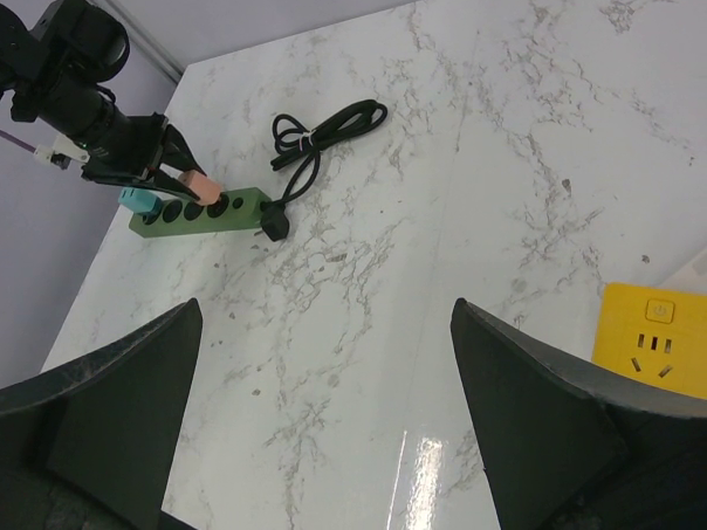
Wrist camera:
[INFO] distance, fingertips to the yellow block (millimeters): 216
